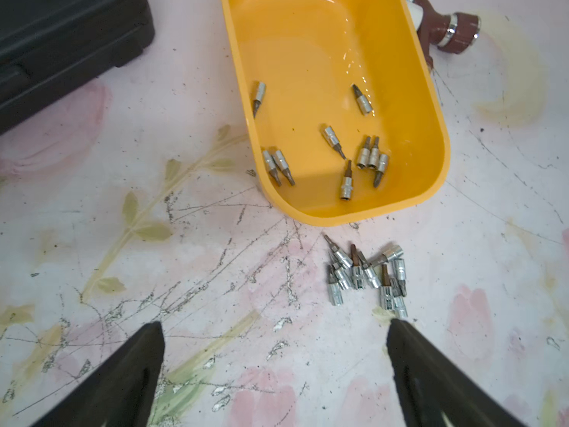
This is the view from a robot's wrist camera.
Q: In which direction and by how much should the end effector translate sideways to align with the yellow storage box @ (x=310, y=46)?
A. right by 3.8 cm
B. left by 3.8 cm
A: A
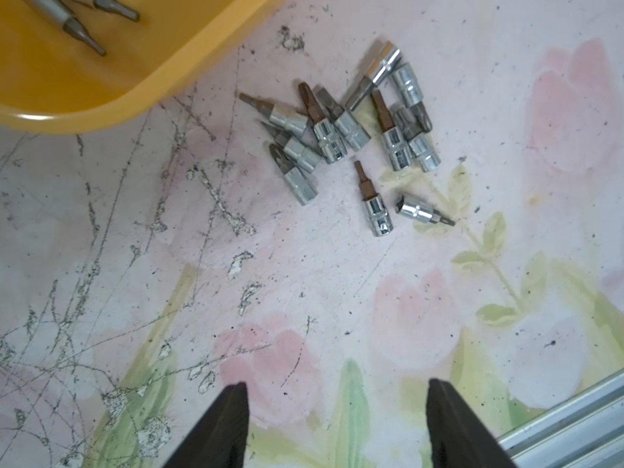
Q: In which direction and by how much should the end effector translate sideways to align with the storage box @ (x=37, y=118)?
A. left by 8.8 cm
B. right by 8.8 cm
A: A
